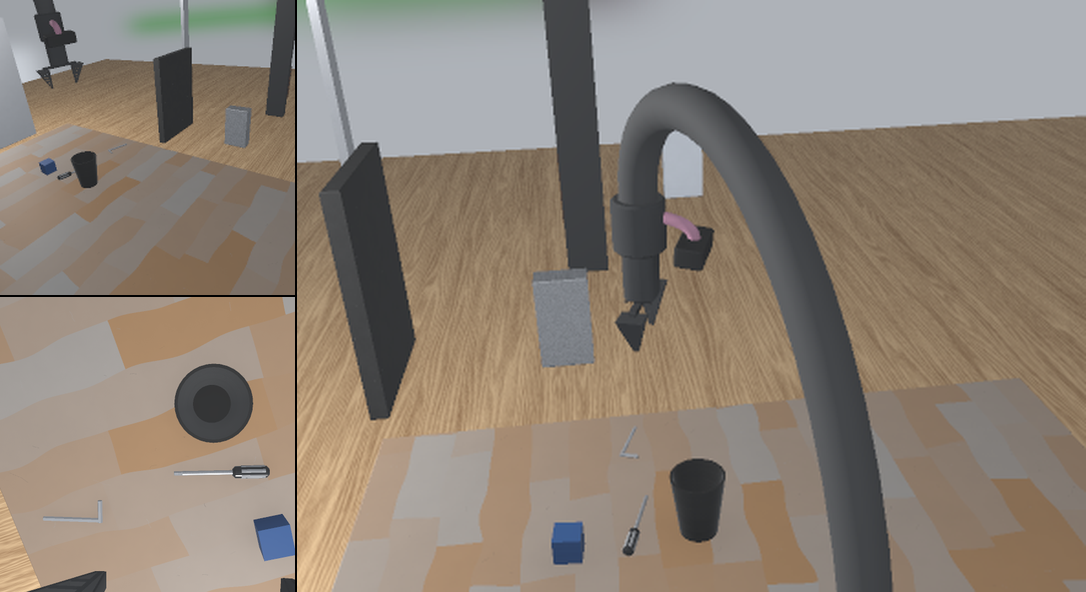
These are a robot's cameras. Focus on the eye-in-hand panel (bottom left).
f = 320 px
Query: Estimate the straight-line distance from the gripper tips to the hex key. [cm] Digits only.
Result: 31.8
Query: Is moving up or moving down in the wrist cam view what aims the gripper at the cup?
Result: up
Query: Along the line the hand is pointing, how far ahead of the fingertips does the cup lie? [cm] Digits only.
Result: 26.9
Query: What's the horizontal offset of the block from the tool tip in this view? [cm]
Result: right: 8.6
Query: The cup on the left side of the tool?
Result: no
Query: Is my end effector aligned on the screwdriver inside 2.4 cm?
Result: no
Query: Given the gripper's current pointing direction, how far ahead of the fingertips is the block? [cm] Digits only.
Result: 23.8
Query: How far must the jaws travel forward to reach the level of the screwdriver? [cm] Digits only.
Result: 25.9
